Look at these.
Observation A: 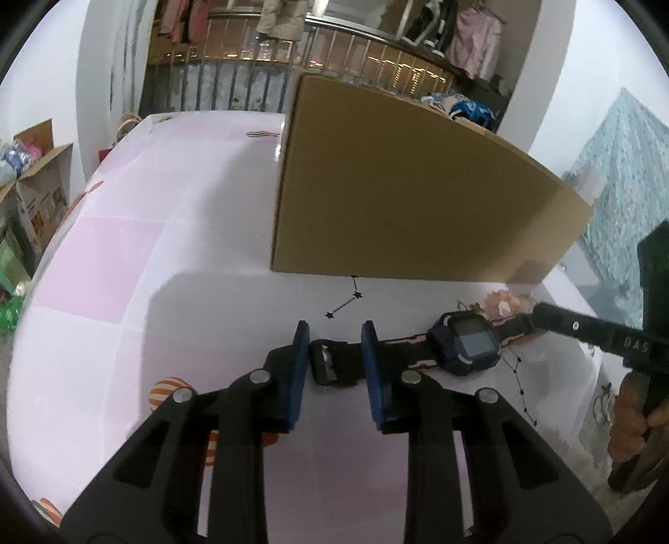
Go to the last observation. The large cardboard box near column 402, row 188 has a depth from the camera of 12.6 centimeters.
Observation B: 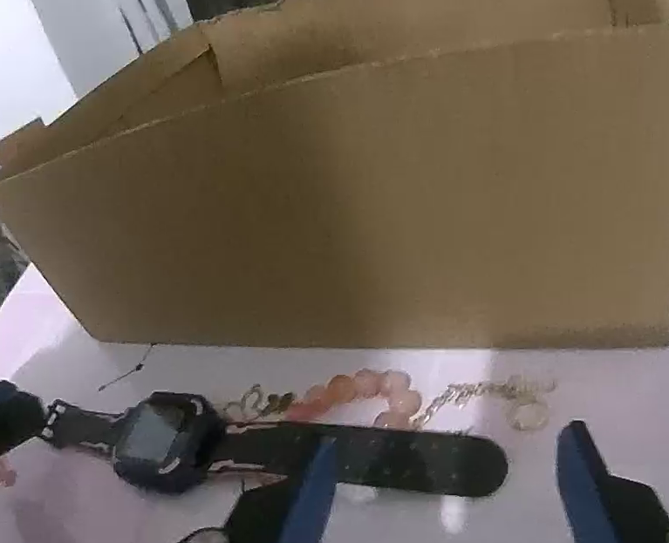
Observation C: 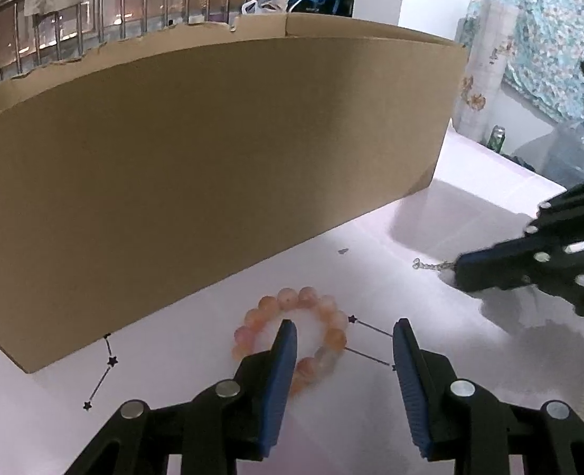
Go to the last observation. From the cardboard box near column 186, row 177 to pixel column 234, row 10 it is 246.1 centimeters.
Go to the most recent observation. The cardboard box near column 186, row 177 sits 11.6 centimeters from the camera.
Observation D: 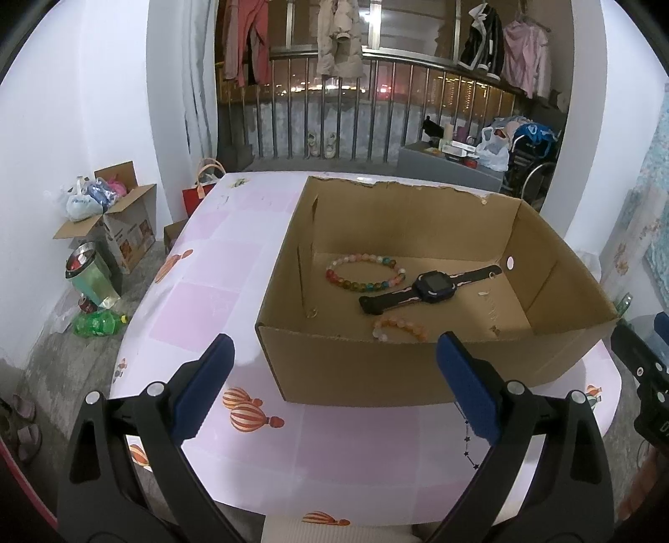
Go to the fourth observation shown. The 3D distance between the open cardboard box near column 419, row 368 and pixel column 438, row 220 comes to 22.5 centimeters.
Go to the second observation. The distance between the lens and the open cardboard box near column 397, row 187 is 15.1 centimeters.
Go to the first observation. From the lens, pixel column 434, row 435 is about 5.0 centimeters away.
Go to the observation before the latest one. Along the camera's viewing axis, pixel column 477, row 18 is 112.0 centimeters out.
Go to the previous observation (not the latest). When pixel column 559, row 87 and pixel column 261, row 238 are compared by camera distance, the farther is pixel column 559, row 87.
